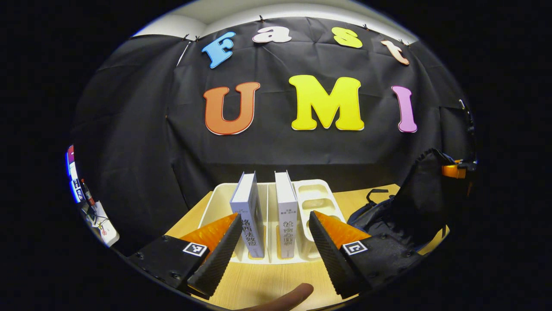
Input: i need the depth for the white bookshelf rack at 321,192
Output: 0.364 metres
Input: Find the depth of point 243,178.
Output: 0.308 metres
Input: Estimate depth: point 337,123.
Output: 0.548 metres
